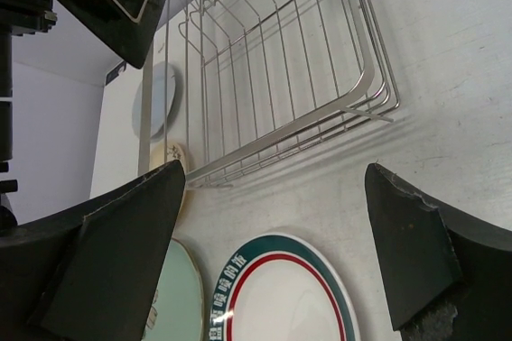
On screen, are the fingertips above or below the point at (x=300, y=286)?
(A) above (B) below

A

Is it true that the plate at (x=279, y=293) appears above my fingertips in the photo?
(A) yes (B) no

B

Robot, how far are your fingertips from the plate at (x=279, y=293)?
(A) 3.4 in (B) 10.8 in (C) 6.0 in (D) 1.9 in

B

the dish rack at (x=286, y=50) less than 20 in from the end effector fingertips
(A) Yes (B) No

A

